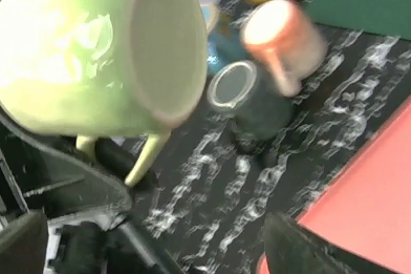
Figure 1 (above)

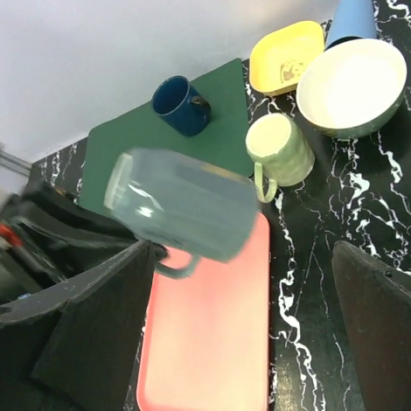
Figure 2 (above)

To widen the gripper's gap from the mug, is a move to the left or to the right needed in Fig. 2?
left
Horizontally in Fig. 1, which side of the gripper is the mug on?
left
